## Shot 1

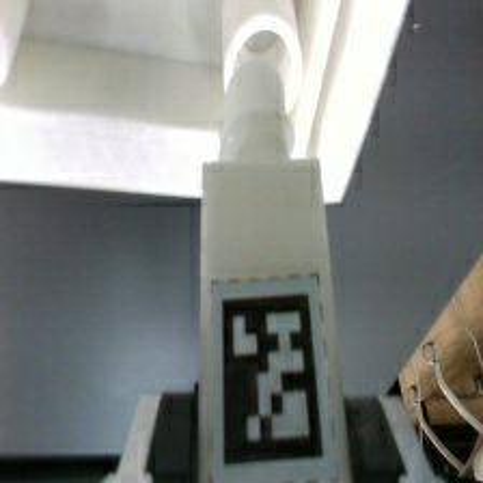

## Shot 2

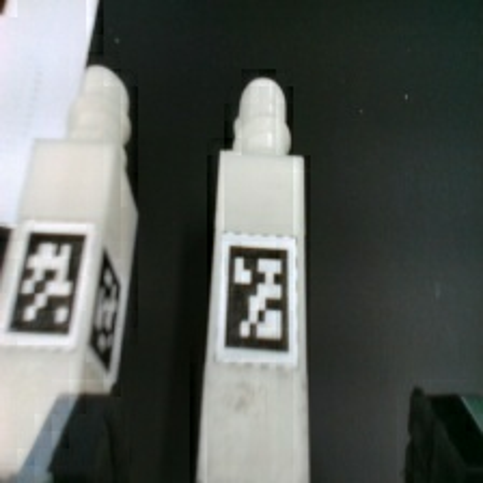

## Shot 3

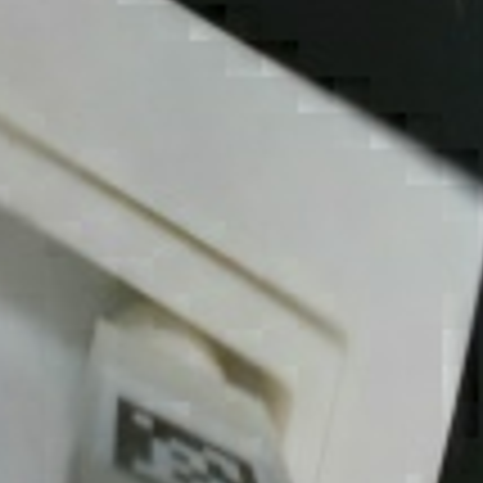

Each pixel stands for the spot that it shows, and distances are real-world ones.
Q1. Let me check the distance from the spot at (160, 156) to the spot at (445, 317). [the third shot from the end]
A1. Approximately 78.4 in.

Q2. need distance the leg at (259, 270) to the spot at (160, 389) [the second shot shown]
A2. Approximately 2.0 in.

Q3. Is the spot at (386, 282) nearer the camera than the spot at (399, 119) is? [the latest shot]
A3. Yes.

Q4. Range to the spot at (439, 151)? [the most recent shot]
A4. Approximately 6.2 in.

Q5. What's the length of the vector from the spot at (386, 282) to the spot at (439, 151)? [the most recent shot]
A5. Approximately 1.5 in.

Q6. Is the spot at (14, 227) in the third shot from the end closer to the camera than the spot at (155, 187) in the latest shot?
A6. No.

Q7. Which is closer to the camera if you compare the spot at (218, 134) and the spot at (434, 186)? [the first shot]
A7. The spot at (218, 134).

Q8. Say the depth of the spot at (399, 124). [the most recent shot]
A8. Approximately 6.1 in.

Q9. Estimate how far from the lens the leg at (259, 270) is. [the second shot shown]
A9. Approximately 4.3 in.

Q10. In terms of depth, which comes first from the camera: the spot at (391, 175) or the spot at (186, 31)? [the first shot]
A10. The spot at (186, 31).

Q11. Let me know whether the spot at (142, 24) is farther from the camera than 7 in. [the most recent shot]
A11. No.

